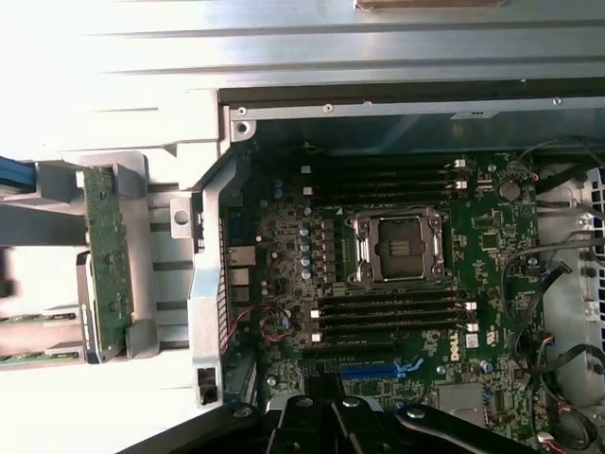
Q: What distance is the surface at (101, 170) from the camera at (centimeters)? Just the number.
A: 31.9
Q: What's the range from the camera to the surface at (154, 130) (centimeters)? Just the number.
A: 38.1
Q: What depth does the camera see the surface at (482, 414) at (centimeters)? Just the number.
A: 35.3
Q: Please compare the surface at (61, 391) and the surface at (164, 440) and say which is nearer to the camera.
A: surface at (164, 440)
